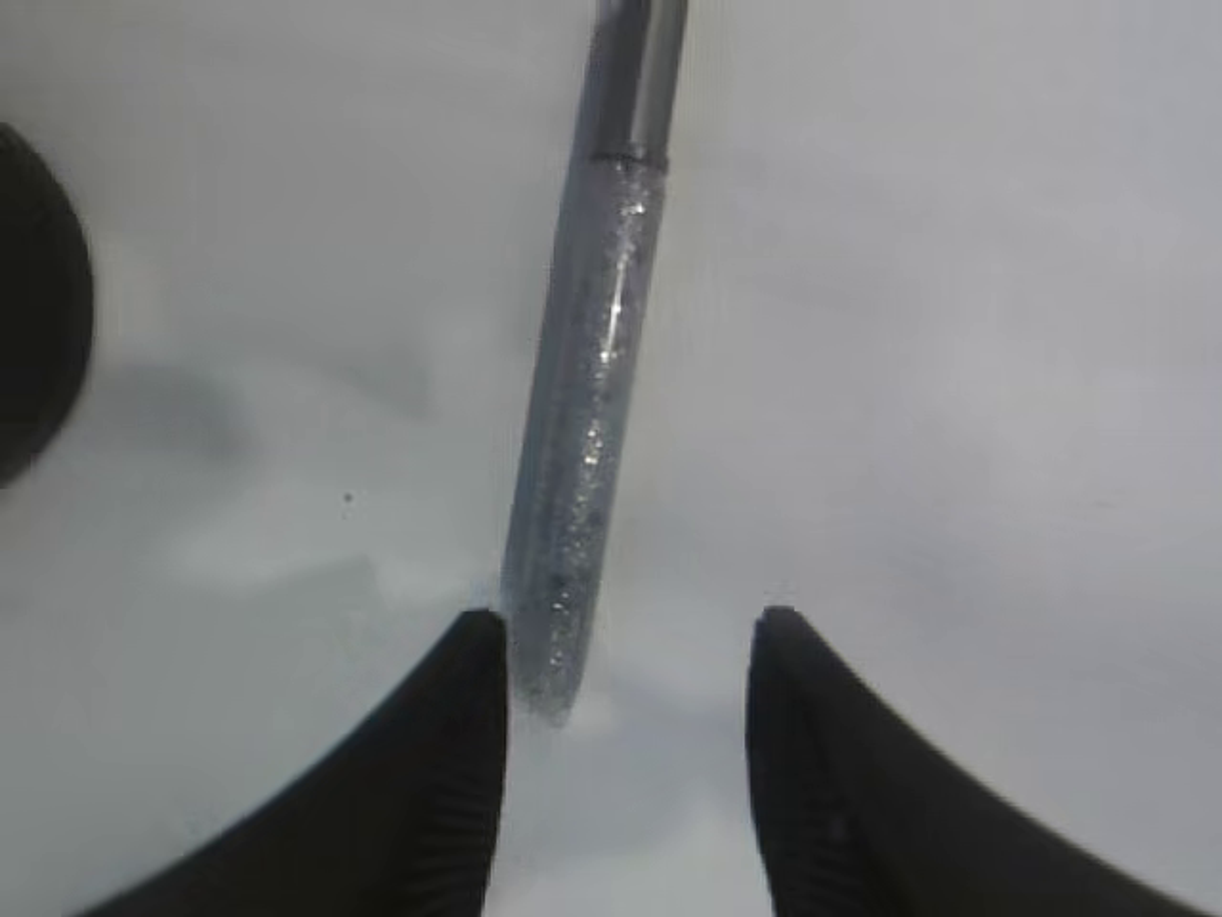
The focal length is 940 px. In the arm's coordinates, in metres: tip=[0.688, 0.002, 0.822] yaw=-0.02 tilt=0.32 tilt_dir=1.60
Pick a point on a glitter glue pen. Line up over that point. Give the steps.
Glitter glue pen: at (583, 459)
Where the gripper would land: (630, 581)
Offset right in the image ≈ -0.008 m
Offset up in the image ≈ 0.024 m
Image right, in the arm's axes = (cos(yaw), sin(yaw)) = (cos(-0.02), sin(-0.02)) = (1.000, -0.020)
Image up, in the arm's axes = (-sin(yaw), cos(yaw)) = (0.020, 1.000)
Move = offset right × image right + offset up × image up = -0.008 × (1.000, -0.020) + 0.024 × (0.020, 1.000) = (-0.008, 0.024) m
Goal = tip + move = (0.688, 0.002) + (-0.008, 0.024) = (0.680, 0.026) m
Length of the move = √((-0.008)² + 0.024²) = 0.025 m
Lined up before moving (within 0.02 m)? 0.025 ≥ 0.02, so no
